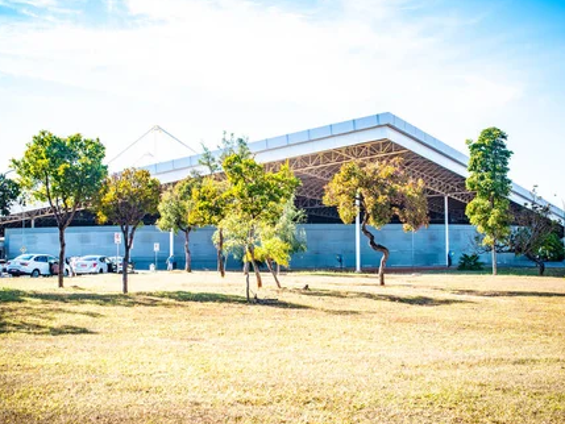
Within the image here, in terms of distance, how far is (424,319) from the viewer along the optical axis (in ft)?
48.6

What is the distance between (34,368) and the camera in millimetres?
8130

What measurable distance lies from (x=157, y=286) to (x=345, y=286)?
980 centimetres

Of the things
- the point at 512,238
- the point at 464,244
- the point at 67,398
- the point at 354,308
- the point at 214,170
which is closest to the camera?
the point at 67,398

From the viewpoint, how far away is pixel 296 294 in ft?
73.6

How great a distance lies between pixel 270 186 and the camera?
19.8m

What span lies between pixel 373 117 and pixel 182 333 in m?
27.0

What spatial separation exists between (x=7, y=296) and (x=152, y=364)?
44.9ft

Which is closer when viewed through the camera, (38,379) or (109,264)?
(38,379)

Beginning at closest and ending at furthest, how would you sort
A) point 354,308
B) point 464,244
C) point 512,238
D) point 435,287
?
1. point 354,308
2. point 435,287
3. point 512,238
4. point 464,244

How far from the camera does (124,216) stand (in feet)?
71.0

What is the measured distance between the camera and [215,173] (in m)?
40.7

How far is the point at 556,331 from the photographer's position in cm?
1265

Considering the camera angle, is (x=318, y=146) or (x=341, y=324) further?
(x=318, y=146)

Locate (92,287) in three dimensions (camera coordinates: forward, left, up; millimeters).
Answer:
(24850, 9056, -3615)

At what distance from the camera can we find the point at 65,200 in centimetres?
2319

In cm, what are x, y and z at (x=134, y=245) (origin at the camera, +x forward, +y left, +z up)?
(5798, 1647, -374)

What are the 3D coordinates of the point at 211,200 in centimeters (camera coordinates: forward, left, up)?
(2061, 283, 45)

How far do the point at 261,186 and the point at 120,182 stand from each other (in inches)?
235

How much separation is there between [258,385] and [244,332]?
5102 millimetres

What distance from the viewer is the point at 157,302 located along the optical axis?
18.7 meters

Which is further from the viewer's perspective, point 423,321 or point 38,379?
point 423,321

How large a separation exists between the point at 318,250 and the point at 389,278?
77.6ft
